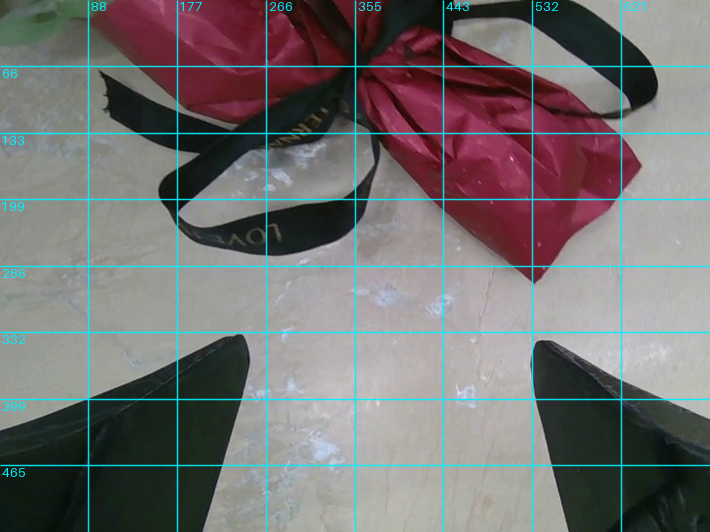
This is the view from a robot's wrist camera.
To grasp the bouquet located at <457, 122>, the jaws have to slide right.
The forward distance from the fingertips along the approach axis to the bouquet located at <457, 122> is 141 mm.
